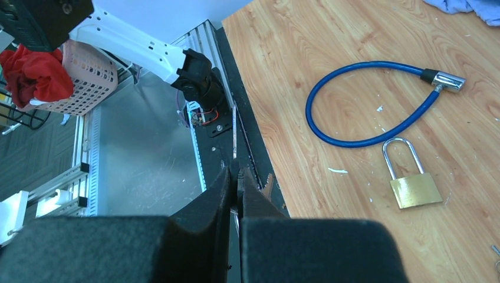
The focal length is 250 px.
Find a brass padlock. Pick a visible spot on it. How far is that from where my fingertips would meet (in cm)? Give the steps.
Where the fingertips would meet: at (237, 173), depth ≈ 14.9 cm
Brass padlock: at (415, 191), depth ≈ 37.5 cm
Forward = object depth - fingertip depth = 37.5 - 14.9 = 22.6 cm
Right of the fingertips ≈ 25.7 cm
Down from the fingertips ≈ 5.7 cm
Total distance = sqrt(forward^2 + right^2 + down^2) = sqrt(22.6^2 + 25.7^2 + 5.7^2) = 34.7 cm
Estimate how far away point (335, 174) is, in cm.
45.2
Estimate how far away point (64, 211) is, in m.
0.718
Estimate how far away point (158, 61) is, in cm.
47.7
